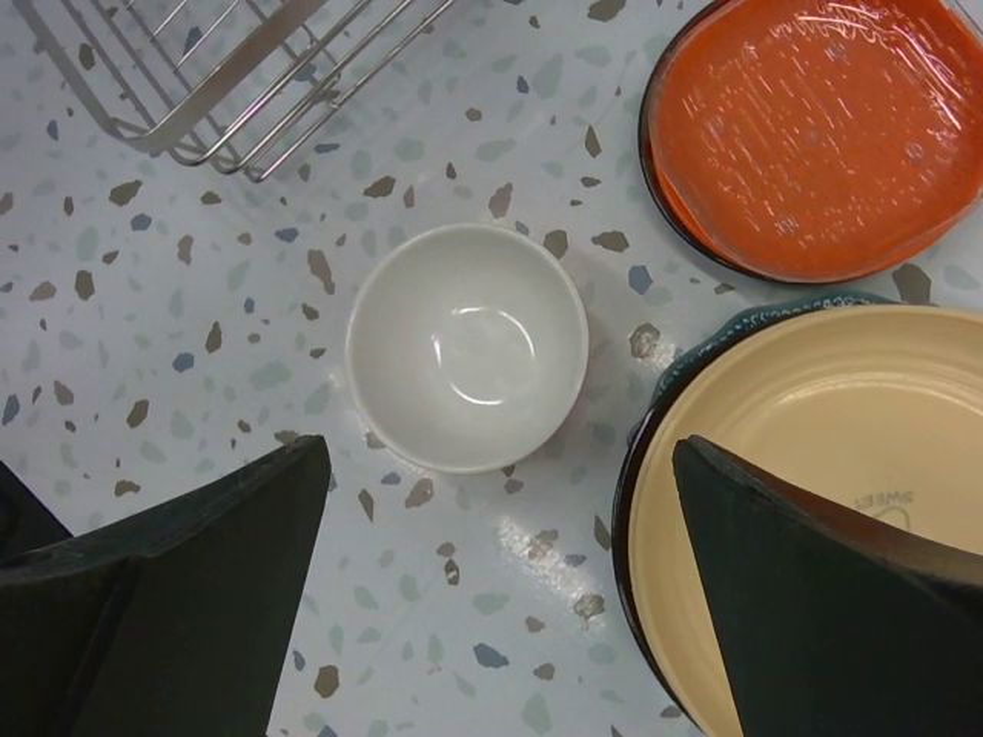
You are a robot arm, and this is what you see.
[request] Is the orange plate seen at column 817, row 123 neither left of the centre nor in the exact middle of the photo?
[reply] yes
[request] Which vertical edge of the frame is the closest one to the orange plate seen at column 817, row 123, left or right?
[reply] right
